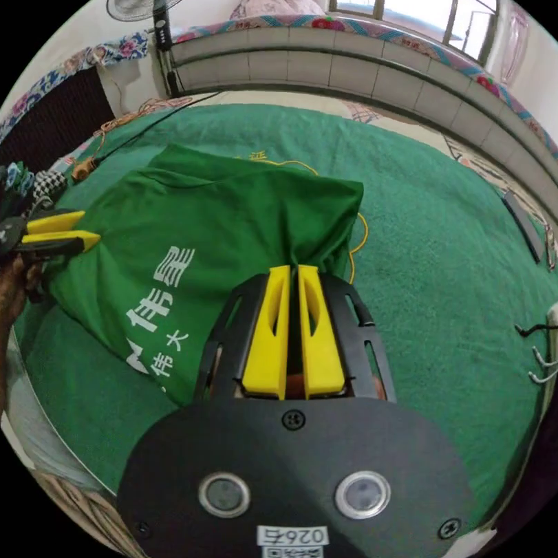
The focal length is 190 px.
more remote of point <195, 117> and point <456, 316> ... Point <195, 117>.
more remote of point <445, 187> and point <378, 267> ... Point <445, 187>.
point <466, 272> observed depth ... 19.0 cm.
